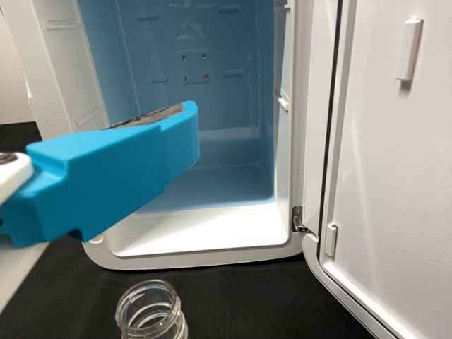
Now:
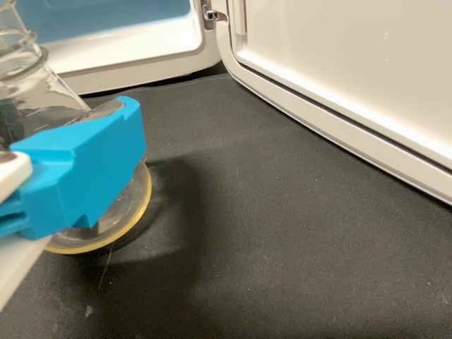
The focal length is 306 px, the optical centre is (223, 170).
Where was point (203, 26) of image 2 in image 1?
[290, 228]
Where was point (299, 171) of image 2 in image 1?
out of view
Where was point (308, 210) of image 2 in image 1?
out of view
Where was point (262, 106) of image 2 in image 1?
[343, 313]
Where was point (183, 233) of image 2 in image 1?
out of view
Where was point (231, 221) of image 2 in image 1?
out of view
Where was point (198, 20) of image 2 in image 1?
[287, 222]
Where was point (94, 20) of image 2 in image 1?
[190, 190]
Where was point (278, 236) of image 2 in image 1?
out of view
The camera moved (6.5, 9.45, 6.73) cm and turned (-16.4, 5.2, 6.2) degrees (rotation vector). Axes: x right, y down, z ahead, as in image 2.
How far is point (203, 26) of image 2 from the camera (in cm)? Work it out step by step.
Same point in image 1: (290, 228)
Lens distortion: small
Without the rotation = (290, 228) rotated by (16.4, -5.2, -6.2) degrees = (262, 134)
Disparity in y = 134 - 26 = 108 px
Pixels from centre = 134 - 170 = -36 px
Depth = (focal length * move down - pixels from centre * move ahead) / disparity = (306 * 9.45 - (-36) * 6.73) / 108 = (2891.7 - (-242.28)) / 108 = 3133.98 / 108 = 29.0 cm
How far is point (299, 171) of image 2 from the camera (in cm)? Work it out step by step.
Same point in image 1: out of view, so can't triangulate
Depth: about 21.8 cm
